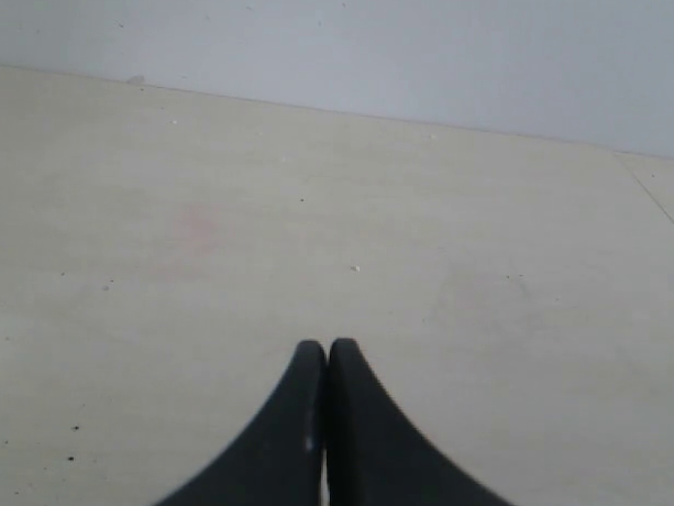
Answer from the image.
Quick one: depth of the spot at pixel column 233, row 92? -> 66.7 centimetres
Quick one: depth of the spot at pixel column 260, row 190? -> 51.4 centimetres
Quick one: depth of the spot at pixel column 258, row 218? -> 47.8 centimetres
Quick one: depth of the spot at pixel column 351, row 331? -> 38.3 centimetres
Quick one: depth of the spot at pixel column 384, row 206? -> 52.5 centimetres
Quick one: depth of the spot at pixel column 228, row 364? -> 34.5 centimetres
